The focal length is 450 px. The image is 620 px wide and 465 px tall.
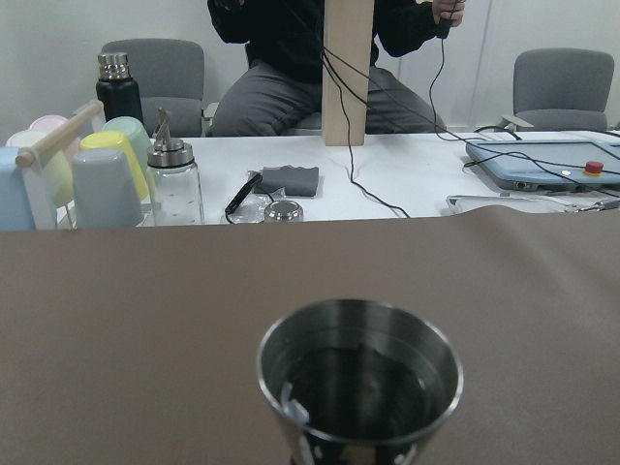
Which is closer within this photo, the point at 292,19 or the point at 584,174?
the point at 584,174

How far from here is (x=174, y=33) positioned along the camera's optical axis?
2006mm

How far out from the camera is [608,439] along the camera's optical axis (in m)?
0.255

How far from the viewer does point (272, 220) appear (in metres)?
0.626

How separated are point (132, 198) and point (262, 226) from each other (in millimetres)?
163

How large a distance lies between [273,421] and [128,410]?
88mm

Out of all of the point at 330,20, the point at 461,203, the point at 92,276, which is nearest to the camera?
the point at 92,276

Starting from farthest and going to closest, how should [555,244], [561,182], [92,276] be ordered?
[561,182] > [555,244] > [92,276]

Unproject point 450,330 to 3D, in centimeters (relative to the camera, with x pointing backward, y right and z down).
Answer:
(-33.4, 10.4, 7.1)

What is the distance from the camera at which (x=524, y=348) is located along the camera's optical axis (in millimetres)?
320

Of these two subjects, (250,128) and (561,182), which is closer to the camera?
(561,182)

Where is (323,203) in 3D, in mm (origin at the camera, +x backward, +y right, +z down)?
(-780, 22, -54)

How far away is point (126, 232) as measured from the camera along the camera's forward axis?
0.461 m

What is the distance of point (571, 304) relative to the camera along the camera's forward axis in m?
0.364

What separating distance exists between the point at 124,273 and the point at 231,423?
0.194 m

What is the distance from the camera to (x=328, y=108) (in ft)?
3.360

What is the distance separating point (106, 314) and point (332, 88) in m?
0.791

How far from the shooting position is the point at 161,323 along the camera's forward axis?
0.338 m

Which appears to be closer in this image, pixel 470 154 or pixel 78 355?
pixel 78 355

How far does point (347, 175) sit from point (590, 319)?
59.5 cm

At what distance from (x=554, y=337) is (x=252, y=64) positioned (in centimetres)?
129.3

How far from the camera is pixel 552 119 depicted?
6.222 feet

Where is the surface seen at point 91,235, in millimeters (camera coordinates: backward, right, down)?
(-454, -221, 1)
